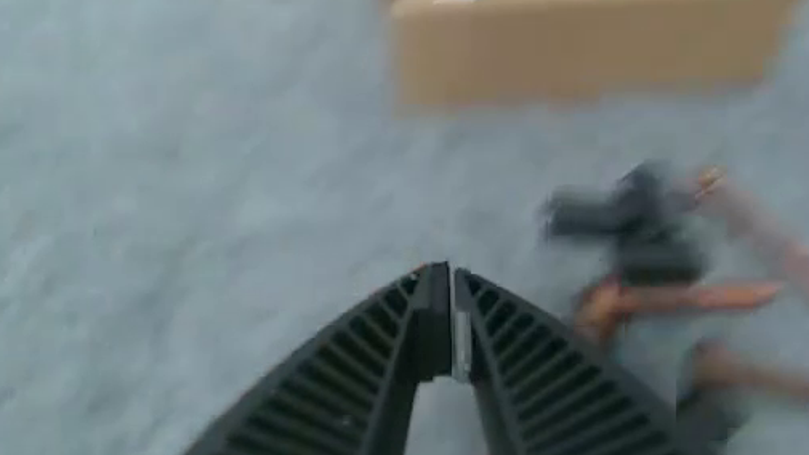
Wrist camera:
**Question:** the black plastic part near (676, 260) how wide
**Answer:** 0.6 inches

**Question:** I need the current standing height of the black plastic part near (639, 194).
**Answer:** 0.6 inches

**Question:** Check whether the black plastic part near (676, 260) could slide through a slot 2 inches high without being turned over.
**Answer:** yes

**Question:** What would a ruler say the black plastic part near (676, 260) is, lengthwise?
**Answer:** 1.4 inches

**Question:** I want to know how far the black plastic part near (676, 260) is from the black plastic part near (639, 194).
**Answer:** 1.4 inches

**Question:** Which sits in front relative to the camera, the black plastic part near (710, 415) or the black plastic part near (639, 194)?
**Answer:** the black plastic part near (710, 415)

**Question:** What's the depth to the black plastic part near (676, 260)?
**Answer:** 11.0 inches

